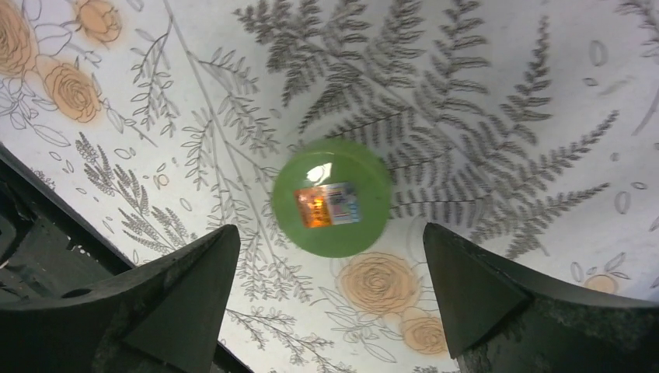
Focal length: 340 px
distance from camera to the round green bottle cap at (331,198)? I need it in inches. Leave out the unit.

4.9

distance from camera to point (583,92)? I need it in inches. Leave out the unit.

4.7

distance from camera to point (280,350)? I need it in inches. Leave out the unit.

8.1

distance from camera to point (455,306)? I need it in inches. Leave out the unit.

4.5

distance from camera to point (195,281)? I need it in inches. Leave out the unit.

4.1

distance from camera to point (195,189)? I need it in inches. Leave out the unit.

6.6

